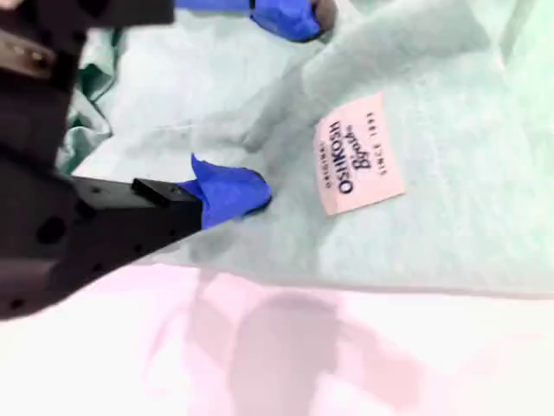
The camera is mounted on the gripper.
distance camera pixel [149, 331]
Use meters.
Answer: 0.162 m.
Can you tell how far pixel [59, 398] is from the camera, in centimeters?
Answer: 17.7 cm.
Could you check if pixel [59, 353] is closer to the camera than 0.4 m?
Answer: Yes.
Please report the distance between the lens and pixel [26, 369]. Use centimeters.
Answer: 19.5 cm.
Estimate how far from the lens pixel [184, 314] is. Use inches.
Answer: 6.2 in.
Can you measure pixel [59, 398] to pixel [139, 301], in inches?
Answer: 2.5 in.
